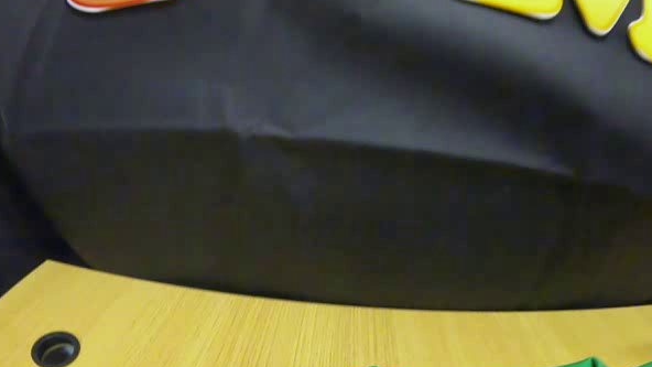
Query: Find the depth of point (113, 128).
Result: From the lens, point (113, 128) is about 291 mm away.
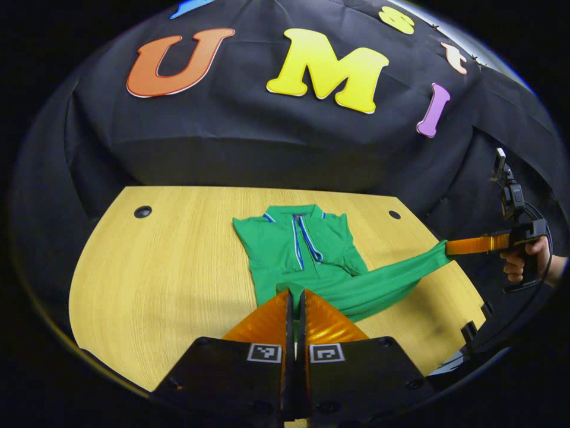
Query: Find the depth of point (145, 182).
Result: From the lens, point (145, 182) is about 485 mm away.
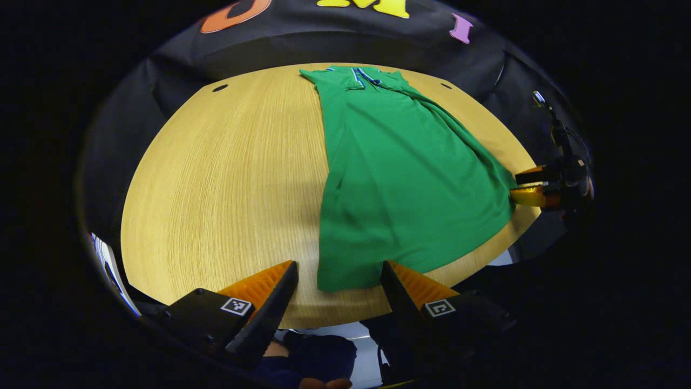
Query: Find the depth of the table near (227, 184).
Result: From the lens, the table near (227, 184) is about 161 mm away.
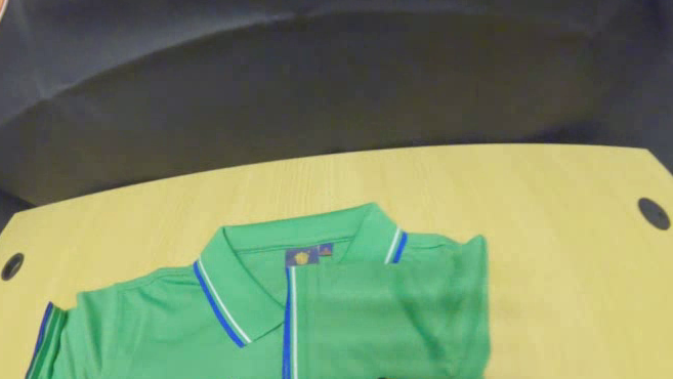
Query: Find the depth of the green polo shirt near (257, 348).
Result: From the lens, the green polo shirt near (257, 348) is about 199 mm away.
